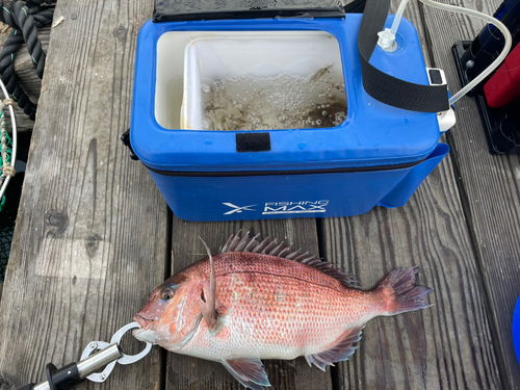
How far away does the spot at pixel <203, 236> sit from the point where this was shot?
Around 0.640m.
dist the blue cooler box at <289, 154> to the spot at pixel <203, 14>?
It's about 0.210m.
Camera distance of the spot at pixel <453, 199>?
0.676m.
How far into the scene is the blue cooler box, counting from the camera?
The depth is 0.478m.
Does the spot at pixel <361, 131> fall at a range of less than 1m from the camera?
yes
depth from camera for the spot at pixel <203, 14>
The depth is 0.523m.
